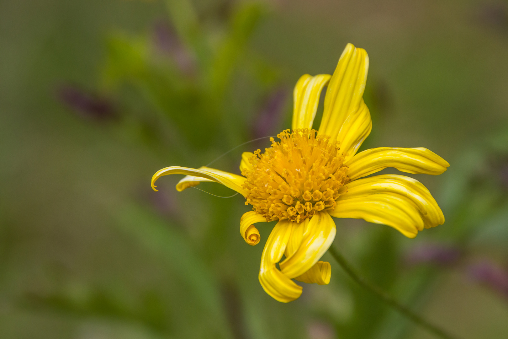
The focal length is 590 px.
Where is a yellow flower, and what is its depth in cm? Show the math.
Pixel: (322, 180)
Edges: (247, 243), (371, 127)
Apparent size = √((371 - 247)² + (243 - 127)²) = 170 px
True size ≈ 2.4 cm
Distance from the camera = focal length · true size / apparent size = 590 · 2.4 / 170 = 8.3 cm
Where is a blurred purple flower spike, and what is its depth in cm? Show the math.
Pixel: (86, 103)
Edges: (58, 91), (115, 116)
Apparent size = √((115 - 58)² + (116 - 91)²) = 62 px
True size ≈ 1.3 cm
Distance from the camera = focal length · true size / apparent size = 590 · 1.3 / 62 = 12.4 cm
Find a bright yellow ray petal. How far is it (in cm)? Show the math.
Pixel: (347, 101)
Edges: (344, 152), (351, 45)
Apparent size = √((351 - 344)² + (152 - 45)²) = 107 px
True size ≈ 1.6 cm
Distance from the camera = focal length · true size / apparent size = 590 · 1.6 / 107 = 8.8 cm
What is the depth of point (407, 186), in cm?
7.9
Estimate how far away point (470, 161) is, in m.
0.13
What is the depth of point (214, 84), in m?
0.12
